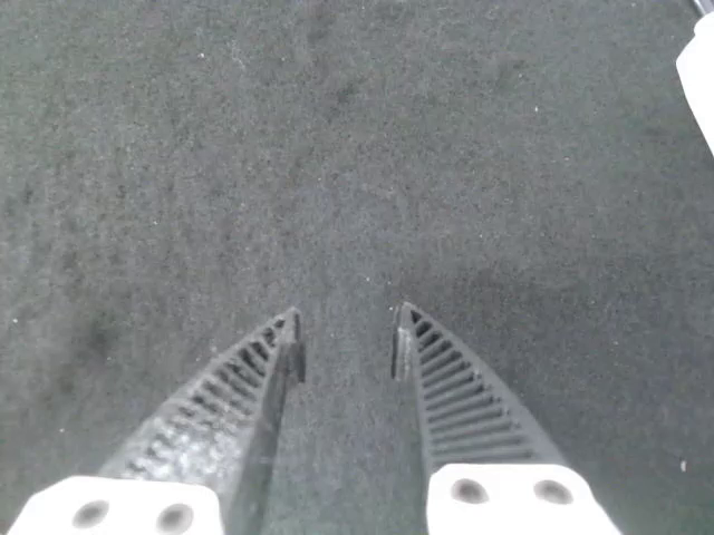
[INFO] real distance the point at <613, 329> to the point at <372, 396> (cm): 7.5
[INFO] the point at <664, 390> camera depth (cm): 14.6
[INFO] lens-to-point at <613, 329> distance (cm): 15.1
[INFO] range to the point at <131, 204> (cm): 18.0
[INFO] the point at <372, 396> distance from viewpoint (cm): 15.5
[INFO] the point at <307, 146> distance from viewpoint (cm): 17.7
